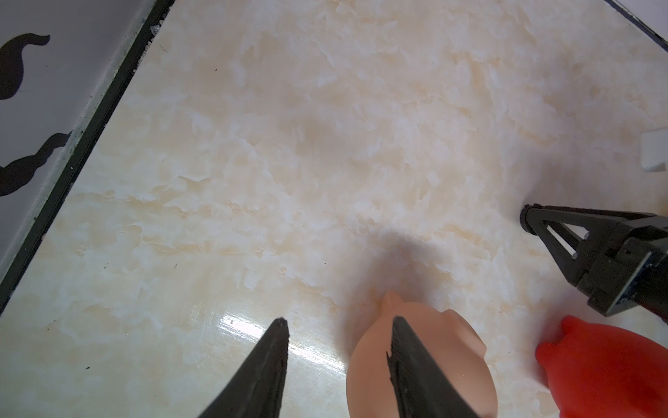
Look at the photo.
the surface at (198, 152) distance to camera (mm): 220
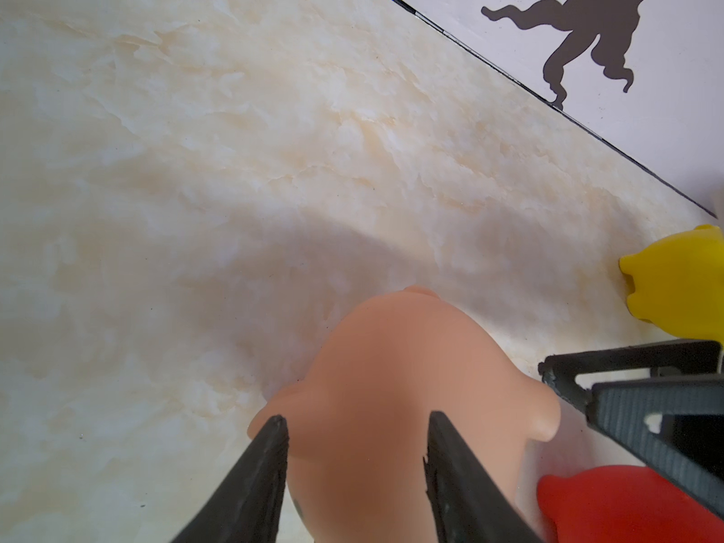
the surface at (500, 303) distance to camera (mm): 277
